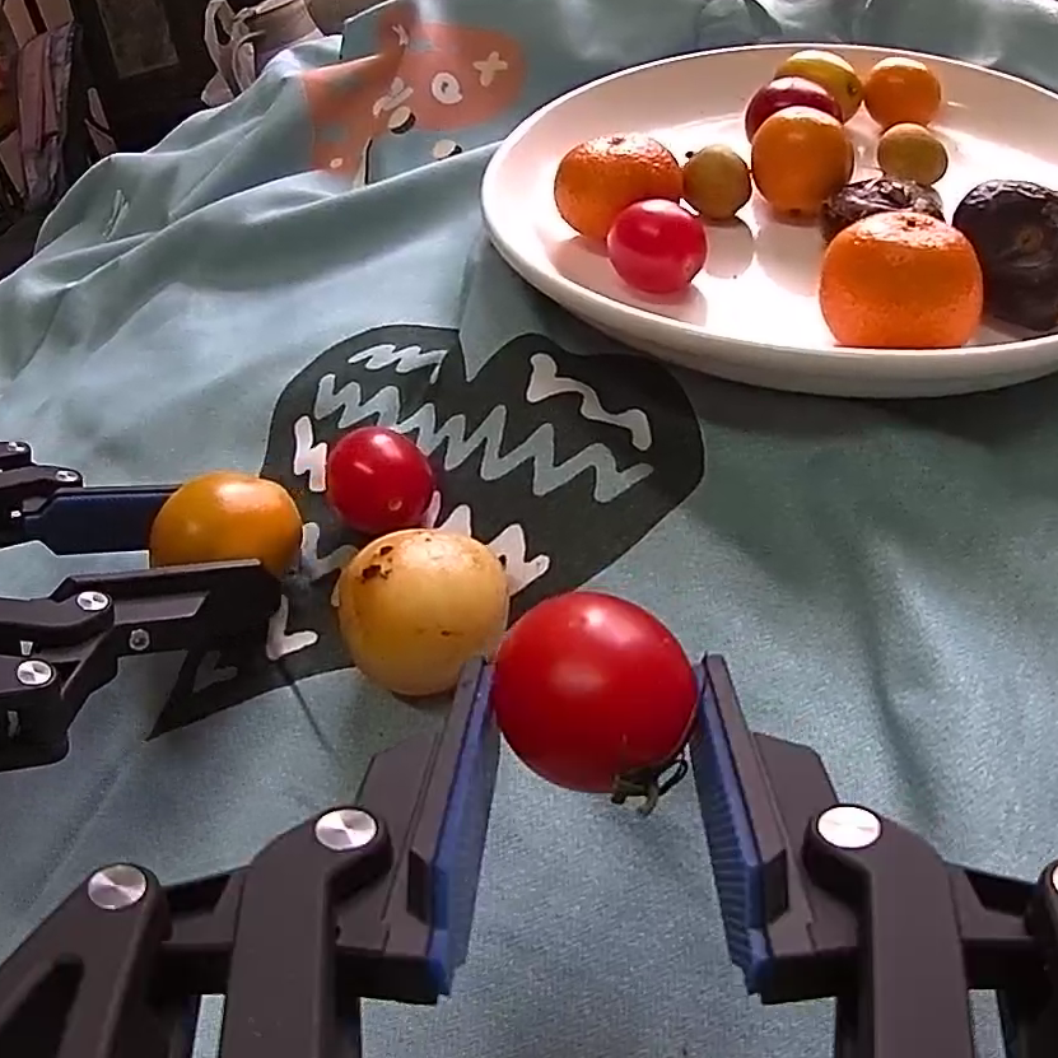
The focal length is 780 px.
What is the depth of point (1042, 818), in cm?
12.1
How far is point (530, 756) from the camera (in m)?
0.109
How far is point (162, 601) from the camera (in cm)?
15.3
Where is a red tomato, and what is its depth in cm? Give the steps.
Pixel: (595, 711)
Edge pixels: (567, 789), (621, 598)
Apparent size = √((621 − 567)² + (789 − 598)²) = 198 px
Real size ≈ 2.9 cm
Distance from the camera = focal length × real size ÷ apparent size = 780 × 2.9 ÷ 198 = 11.4 cm
